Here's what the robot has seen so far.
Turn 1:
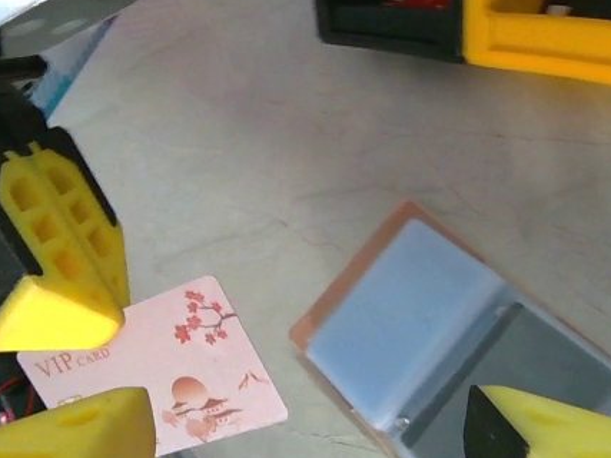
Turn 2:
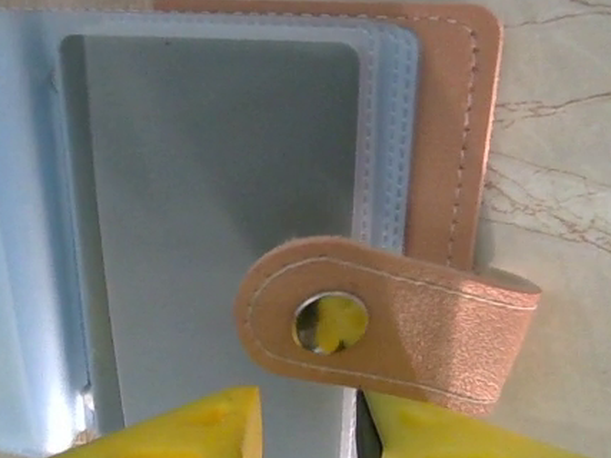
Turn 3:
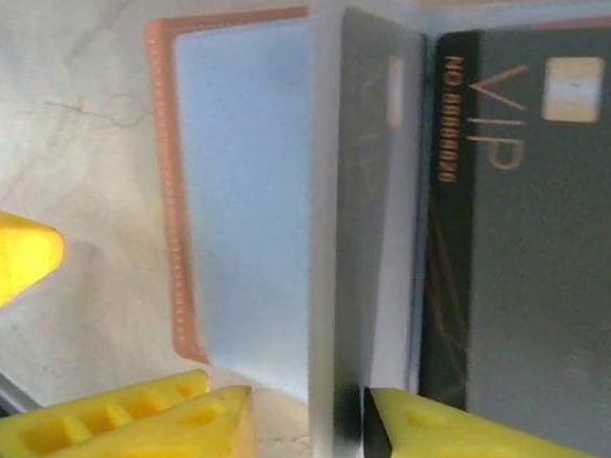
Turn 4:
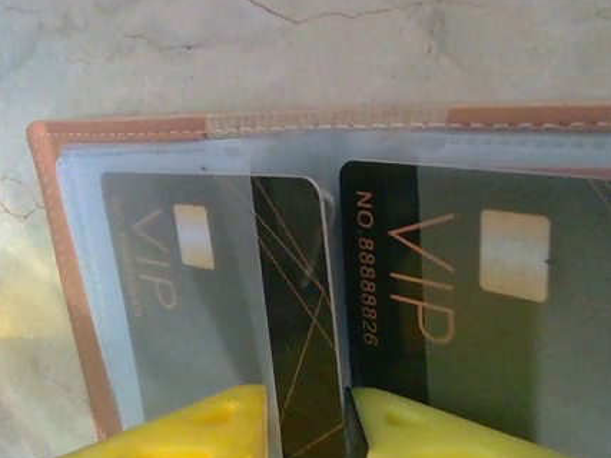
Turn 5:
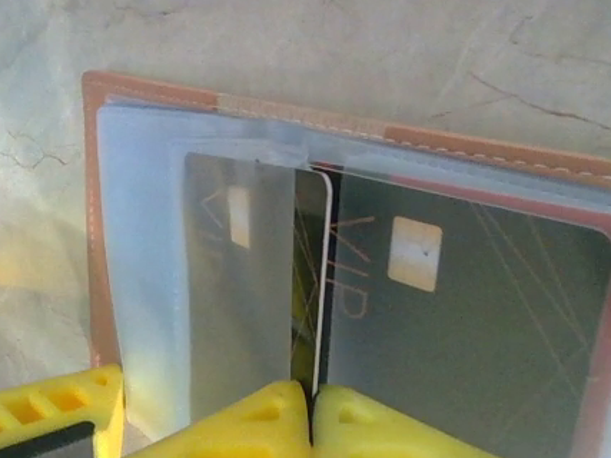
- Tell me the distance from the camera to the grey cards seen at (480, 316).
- ~102mm
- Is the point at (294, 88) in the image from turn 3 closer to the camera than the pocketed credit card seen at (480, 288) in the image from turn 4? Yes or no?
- no
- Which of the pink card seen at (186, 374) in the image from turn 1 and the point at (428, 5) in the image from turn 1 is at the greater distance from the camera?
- the point at (428, 5) in the image from turn 1
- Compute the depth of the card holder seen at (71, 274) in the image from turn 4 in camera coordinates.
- ~148mm
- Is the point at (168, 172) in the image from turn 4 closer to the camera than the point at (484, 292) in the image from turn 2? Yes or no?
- no
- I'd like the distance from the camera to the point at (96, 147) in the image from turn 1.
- ~570mm
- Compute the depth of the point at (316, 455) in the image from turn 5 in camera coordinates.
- ~69mm
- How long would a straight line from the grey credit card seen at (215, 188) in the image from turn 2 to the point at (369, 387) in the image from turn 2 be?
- ~42mm
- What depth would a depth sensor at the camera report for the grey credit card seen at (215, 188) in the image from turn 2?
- ~99mm
